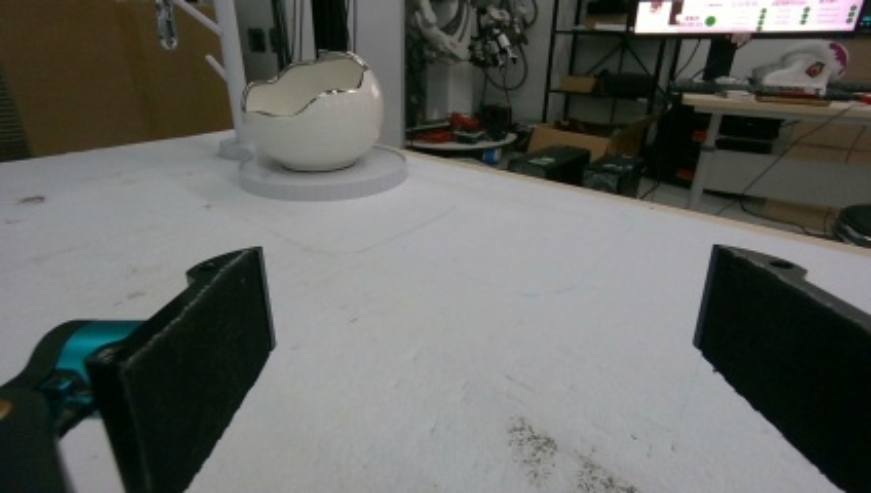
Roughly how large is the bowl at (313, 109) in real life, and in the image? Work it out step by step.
Physical span ≈ 12.4 cm
Edges: (251, 138), (380, 95)
Span in pixels = √((380 − 251)² + (138 − 95)²) = 136 px
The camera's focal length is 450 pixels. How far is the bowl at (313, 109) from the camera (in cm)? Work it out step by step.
Distance from the camera = focal length × physical span / span in pixels = 450 × 12.4 / 136 = 41.0 cm
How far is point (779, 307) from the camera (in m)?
0.072
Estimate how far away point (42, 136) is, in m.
1.569
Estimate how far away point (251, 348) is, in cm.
8.6
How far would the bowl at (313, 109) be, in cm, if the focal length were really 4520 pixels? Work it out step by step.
Distance from the camera = focal length × physical span / span in pixels = 4520 × 12.4 / 136 = 412.1 cm
